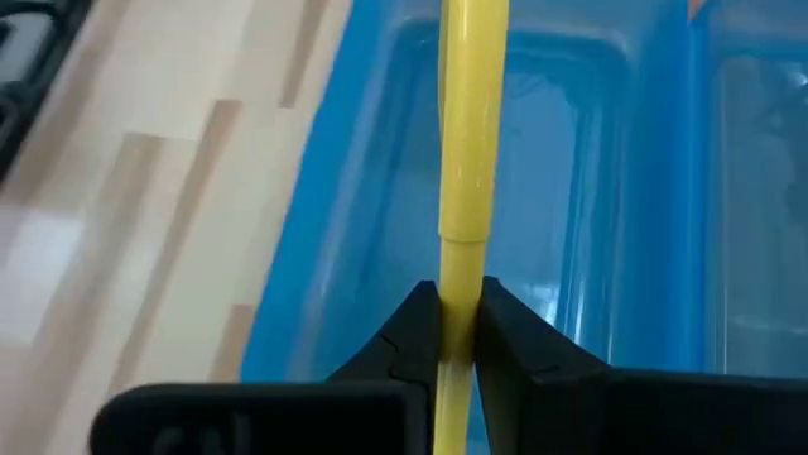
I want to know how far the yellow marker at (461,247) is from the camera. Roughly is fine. ~83mm
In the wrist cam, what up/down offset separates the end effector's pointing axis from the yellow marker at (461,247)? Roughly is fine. 23mm up
